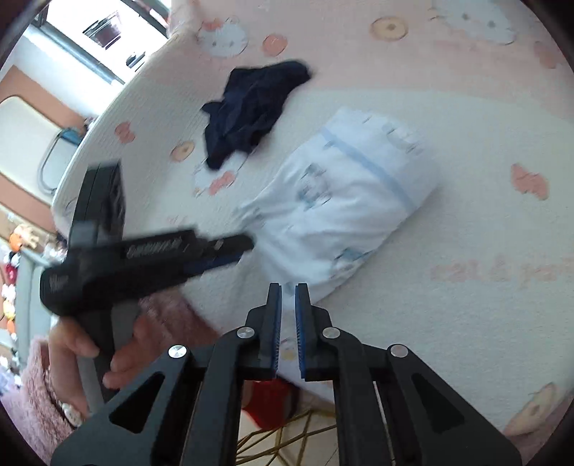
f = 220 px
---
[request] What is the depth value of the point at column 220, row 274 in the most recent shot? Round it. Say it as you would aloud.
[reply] eleven inches
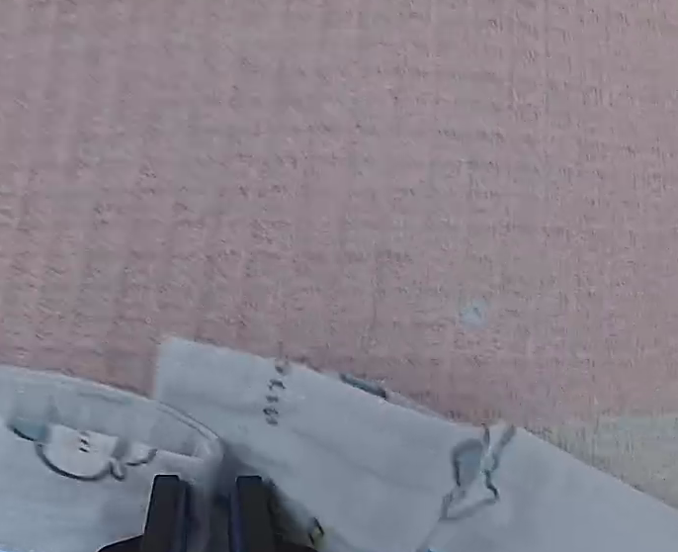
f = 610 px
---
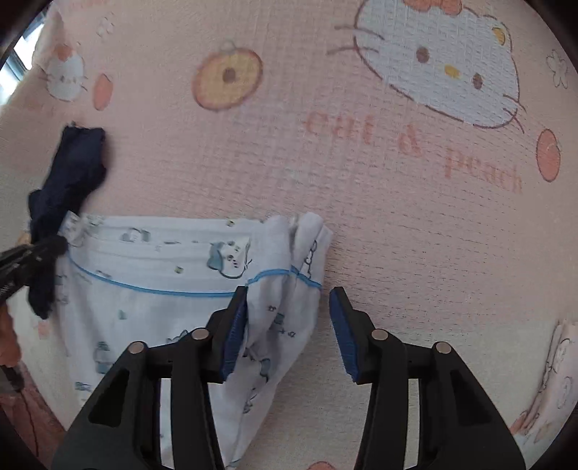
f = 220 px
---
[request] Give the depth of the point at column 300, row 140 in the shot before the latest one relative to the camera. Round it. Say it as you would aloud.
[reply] seven inches
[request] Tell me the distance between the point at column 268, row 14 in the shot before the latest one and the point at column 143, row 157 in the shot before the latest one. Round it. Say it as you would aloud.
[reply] two inches
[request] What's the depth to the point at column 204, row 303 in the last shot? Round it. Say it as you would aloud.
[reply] six inches
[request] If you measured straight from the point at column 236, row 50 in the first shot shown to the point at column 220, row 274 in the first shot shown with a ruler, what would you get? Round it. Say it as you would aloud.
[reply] twenty-three inches
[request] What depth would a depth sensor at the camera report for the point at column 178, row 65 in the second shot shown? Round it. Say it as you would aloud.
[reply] seven inches
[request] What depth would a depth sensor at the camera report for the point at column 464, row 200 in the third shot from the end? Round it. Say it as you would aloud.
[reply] seven inches
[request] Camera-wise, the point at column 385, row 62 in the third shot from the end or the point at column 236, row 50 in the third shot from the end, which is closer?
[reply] the point at column 385, row 62 in the third shot from the end
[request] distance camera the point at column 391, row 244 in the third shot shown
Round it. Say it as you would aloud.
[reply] six inches
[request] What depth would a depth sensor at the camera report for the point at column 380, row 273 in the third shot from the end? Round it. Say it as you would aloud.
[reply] eight inches
